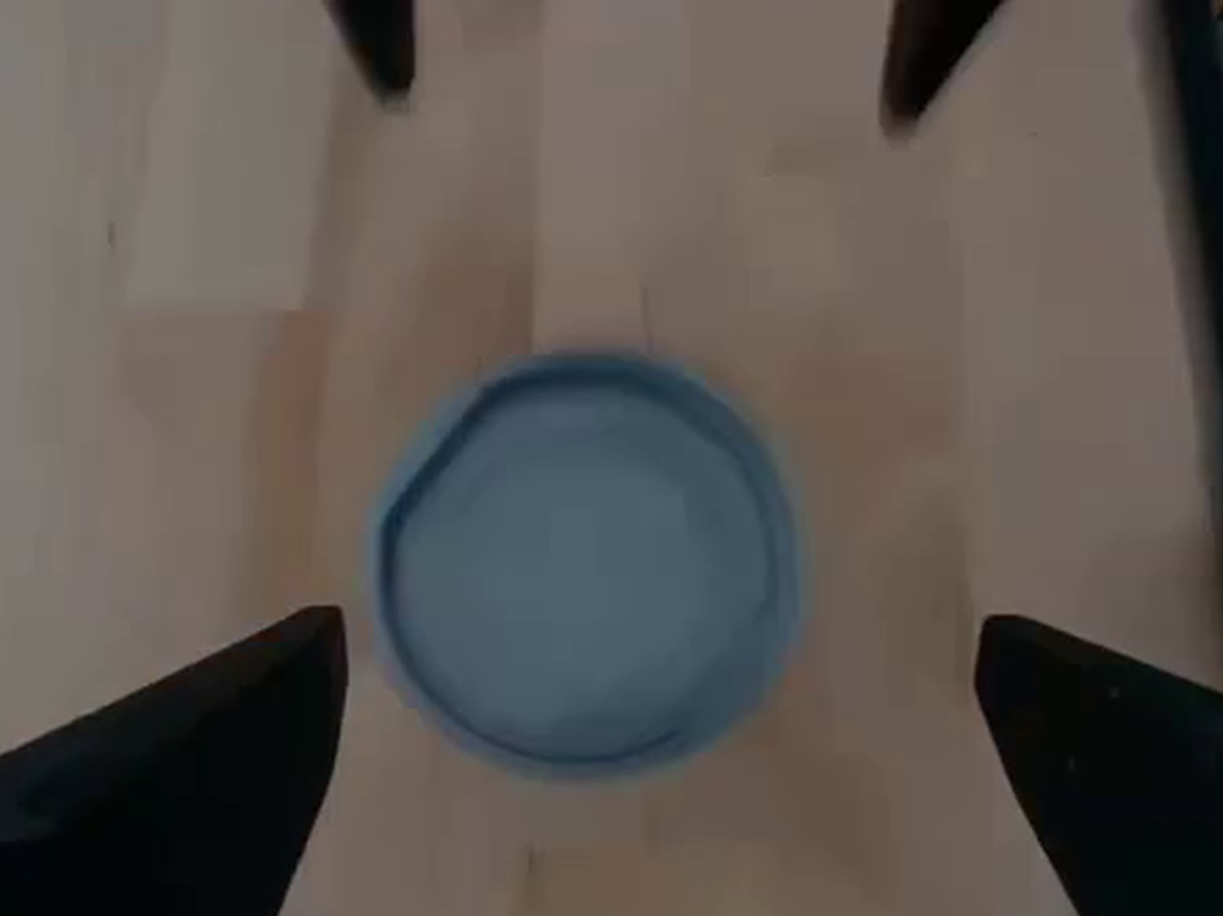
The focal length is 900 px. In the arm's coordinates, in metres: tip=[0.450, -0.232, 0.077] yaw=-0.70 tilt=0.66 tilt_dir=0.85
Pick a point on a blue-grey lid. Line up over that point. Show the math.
Blue-grey lid: pixel (585, 543)
Spot straight below the gripper: (667, 688)
Offset right in the picture ≈ -0.013 m
Offset up in the picture ≈ 0.023 m
Picture right, in the arm's axes = (cos(yaw), sin(yaw)) = (cos(-0.70), sin(-0.70)) = (0.765, -0.644)
Picture up, in the arm's axes = (-sin(yaw), cos(yaw)) = (0.644, 0.765)
Move = offset right · picture right + offset up · picture up = -0.013 · (0.765, -0.644) + 0.023 · (0.644, 0.765) = (0.005, 0.026) m
Target = tip + move = (0.450, -0.232) + (0.005, 0.026) = (0.455, -0.206) m
Length of the move = √(0.005² + 0.026²) = 0.026 m
Lined up before the move (within 0.02 m)? 0.026 ≥ 0.02, so no
